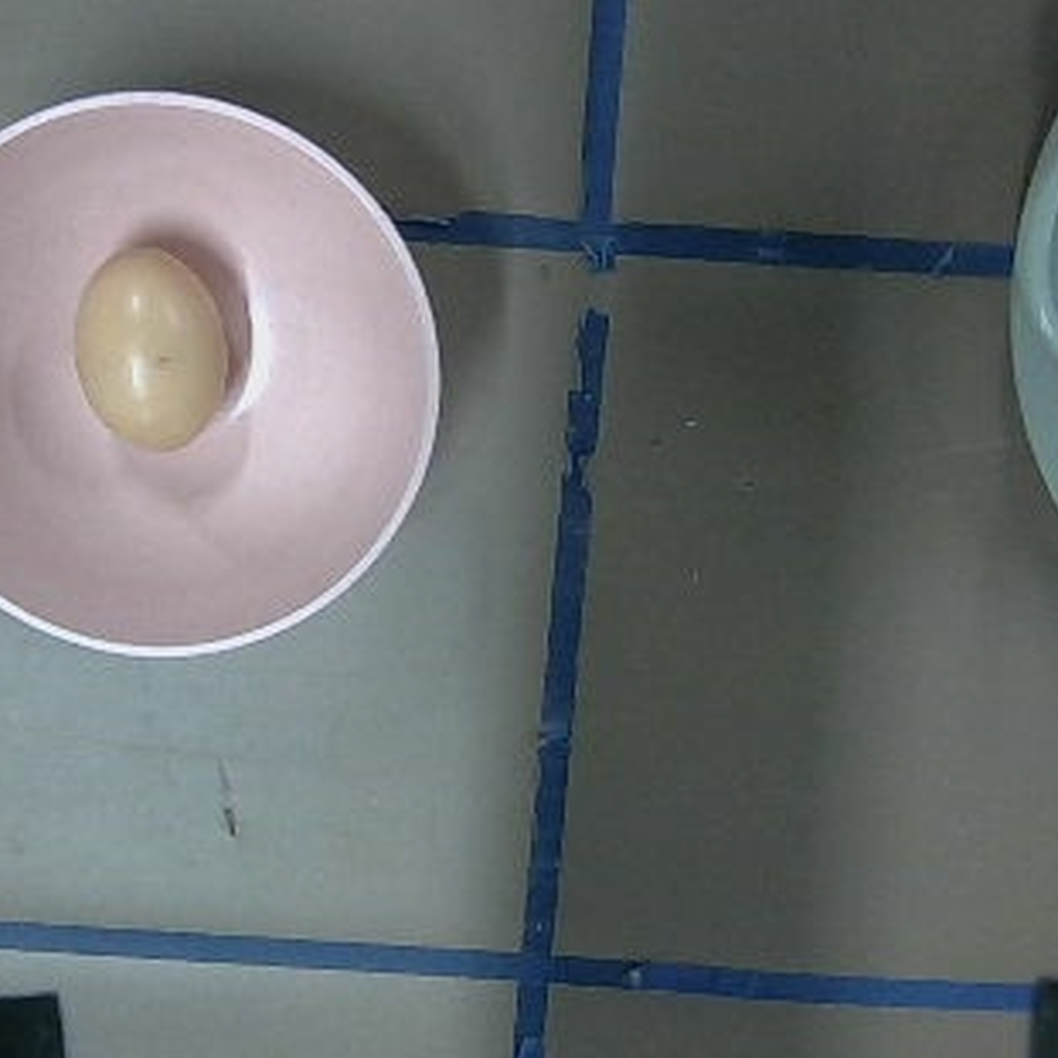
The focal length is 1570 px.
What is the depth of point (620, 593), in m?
0.488
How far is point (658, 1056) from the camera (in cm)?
51.8
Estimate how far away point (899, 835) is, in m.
0.502
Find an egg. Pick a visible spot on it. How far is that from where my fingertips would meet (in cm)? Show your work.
Where the fingertips would meet: pixel (535, 1029), depth ≈ 16.0 cm
Egg: pixel (151, 355), depth ≈ 44.0 cm
Forward = object depth - fingertip depth = 44.0 - 16.0 = 28.0 cm
Right of the fingertips ≈ -8.7 cm
Down from the fingertips ≈ -8.7 cm
Total distance = √(forward² + right² + down²) = √(28.0² + (-8.7)² + (-8.7)²) = 30.6 cm
